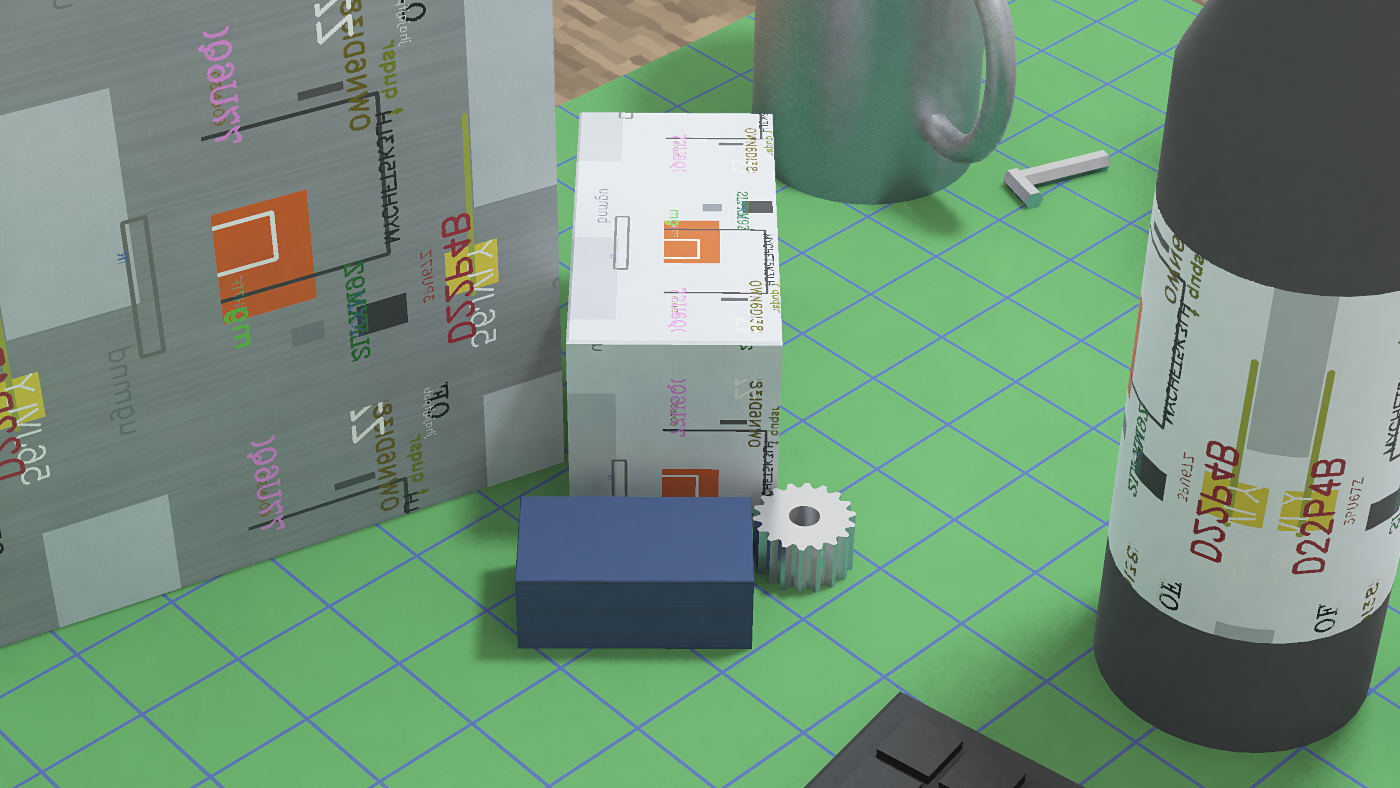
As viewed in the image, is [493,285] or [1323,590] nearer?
[1323,590]

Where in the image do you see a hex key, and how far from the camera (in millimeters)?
[1052,175], 929 millimeters

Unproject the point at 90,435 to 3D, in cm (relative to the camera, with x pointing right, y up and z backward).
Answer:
(-16.2, -1.1, -72.0)

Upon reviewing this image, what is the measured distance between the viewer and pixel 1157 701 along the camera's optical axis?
0.722 meters

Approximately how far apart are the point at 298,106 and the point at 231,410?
0.093 meters

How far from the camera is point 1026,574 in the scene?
2.544ft

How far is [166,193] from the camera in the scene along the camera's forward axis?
2.260 feet

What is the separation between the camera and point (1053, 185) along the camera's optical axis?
93.2cm

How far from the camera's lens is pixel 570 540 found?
74.6 centimetres

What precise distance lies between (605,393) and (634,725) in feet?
0.313

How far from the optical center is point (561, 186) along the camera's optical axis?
3.044ft

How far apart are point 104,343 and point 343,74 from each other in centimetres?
9.4

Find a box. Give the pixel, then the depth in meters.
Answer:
[674, 307], 0.761 meters

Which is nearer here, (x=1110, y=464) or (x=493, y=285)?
(x=493, y=285)

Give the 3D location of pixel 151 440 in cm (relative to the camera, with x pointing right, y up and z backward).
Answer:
(-14.8, -1.3, -73.1)

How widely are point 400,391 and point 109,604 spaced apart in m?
0.100

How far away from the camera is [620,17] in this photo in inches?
100.18

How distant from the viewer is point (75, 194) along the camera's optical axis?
2.218 ft
